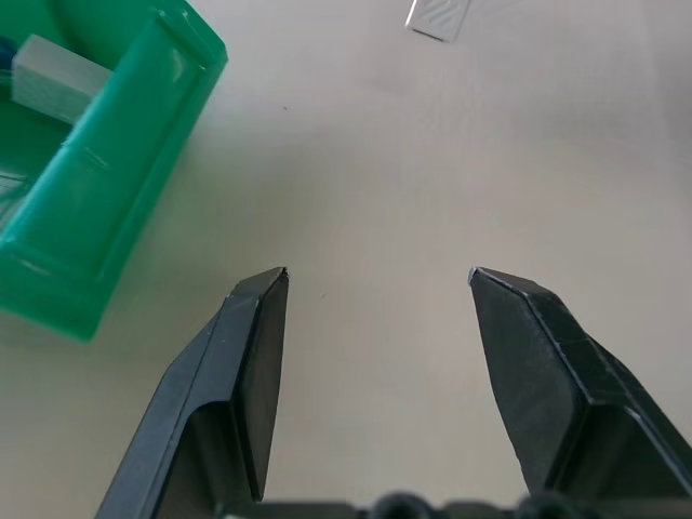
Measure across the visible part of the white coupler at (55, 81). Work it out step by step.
Actual size ≈ 2.5 cm
Edges: (40, 113), (70, 51)
Size in the image = √((70 - 40)² + (113 - 51)²) = 69 px
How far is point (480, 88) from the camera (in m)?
0.220
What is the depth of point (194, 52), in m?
0.150
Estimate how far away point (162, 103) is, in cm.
14.1
